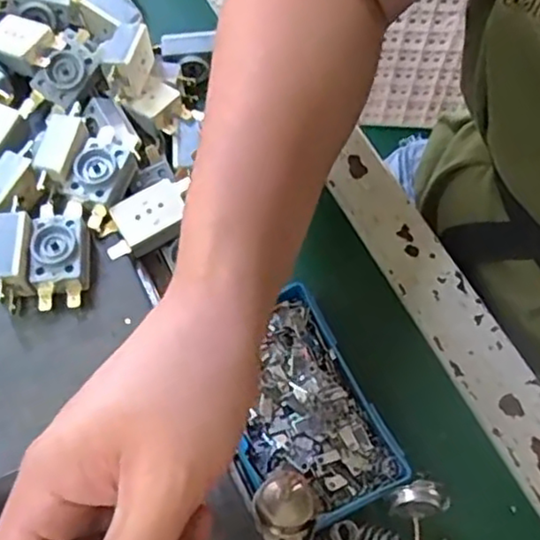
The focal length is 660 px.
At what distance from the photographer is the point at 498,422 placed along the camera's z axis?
35.0cm

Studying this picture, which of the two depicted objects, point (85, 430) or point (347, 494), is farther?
point (347, 494)

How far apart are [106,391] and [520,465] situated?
229mm

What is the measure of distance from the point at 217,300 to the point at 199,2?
1.116ft

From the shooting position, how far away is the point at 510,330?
0.384 metres

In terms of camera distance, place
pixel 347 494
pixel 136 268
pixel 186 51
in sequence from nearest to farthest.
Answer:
pixel 347 494 → pixel 136 268 → pixel 186 51

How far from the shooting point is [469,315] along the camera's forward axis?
375 millimetres

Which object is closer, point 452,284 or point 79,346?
point 79,346

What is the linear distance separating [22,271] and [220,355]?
156 millimetres

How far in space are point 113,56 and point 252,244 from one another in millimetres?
193

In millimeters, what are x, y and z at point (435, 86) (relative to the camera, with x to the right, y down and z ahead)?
(137, -153, 554)

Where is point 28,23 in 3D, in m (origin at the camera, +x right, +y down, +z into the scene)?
(-0.144, -0.147, 0.388)

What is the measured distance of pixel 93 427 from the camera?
20.5cm

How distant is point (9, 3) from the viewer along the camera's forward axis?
0.403m

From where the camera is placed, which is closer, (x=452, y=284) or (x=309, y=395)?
(x=309, y=395)

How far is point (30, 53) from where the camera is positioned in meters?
0.375

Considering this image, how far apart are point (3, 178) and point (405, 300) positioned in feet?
0.760

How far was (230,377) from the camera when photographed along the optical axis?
0.717ft

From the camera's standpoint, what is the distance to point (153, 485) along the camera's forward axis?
0.636 feet

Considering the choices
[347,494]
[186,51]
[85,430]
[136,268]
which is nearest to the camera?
[85,430]

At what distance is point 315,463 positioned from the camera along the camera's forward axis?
333 mm

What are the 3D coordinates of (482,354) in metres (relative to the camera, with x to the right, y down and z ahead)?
(0.115, 0.046, 0.364)

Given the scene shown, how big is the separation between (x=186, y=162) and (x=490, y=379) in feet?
0.682
